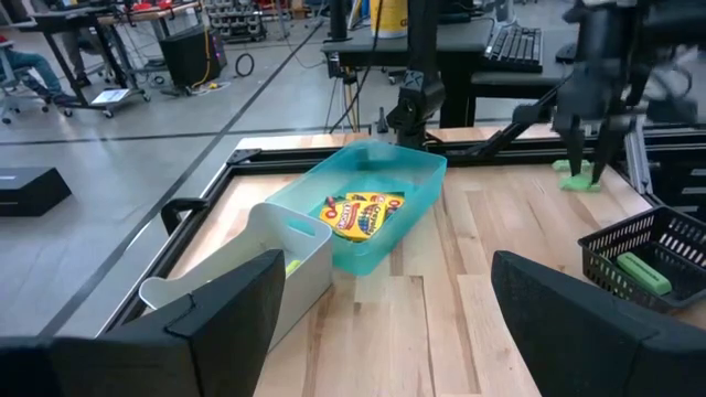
Straight-line range from the fingertips to the yellow packs at (362,212): 440 mm.
